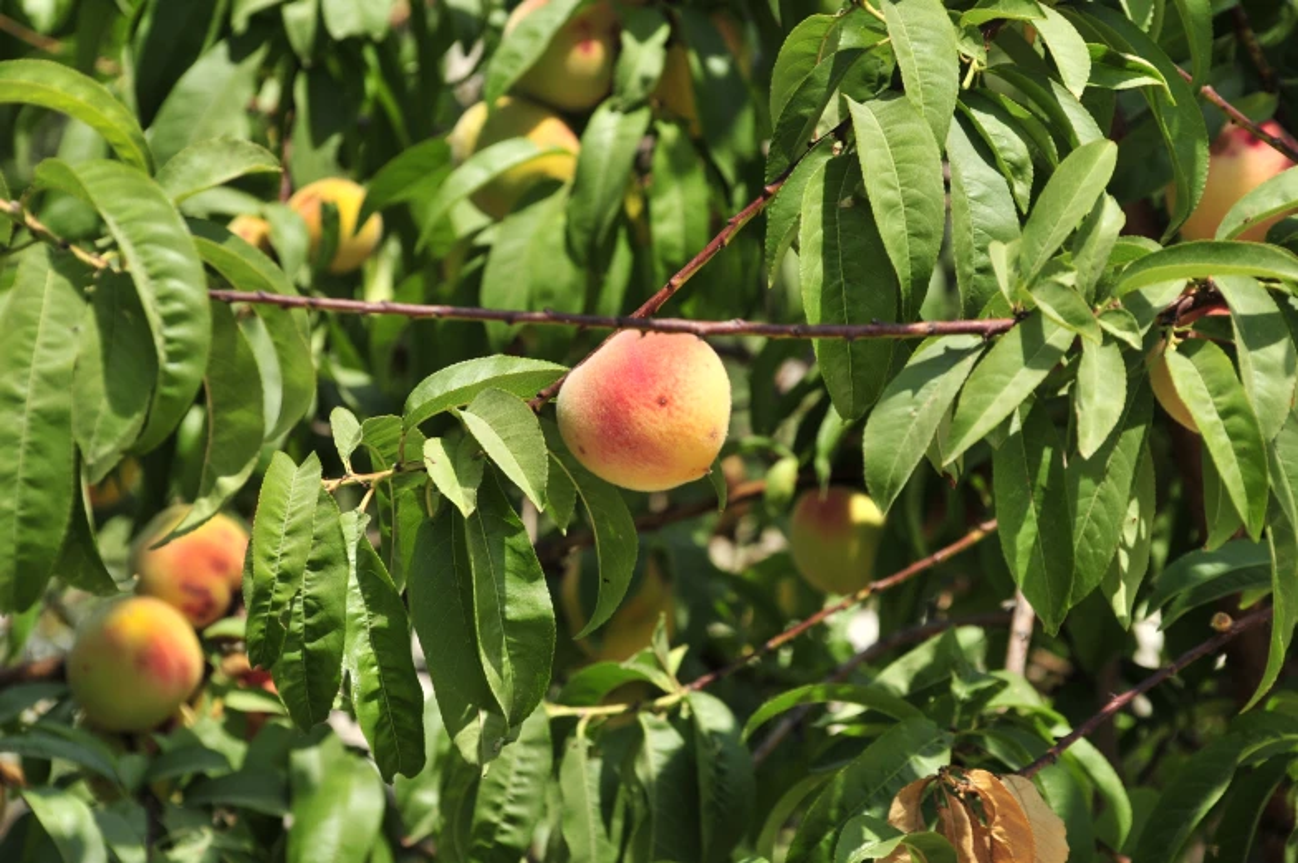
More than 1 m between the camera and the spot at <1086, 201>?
nope
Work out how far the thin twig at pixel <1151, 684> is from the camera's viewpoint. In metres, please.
0.937 m
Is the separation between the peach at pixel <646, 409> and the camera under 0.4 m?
nope
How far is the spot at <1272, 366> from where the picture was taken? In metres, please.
0.759 m
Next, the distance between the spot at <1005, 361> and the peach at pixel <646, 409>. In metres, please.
0.135 m
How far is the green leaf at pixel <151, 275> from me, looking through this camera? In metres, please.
0.782 m
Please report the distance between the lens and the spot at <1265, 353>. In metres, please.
0.760 m
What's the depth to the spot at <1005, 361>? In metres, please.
0.747 m
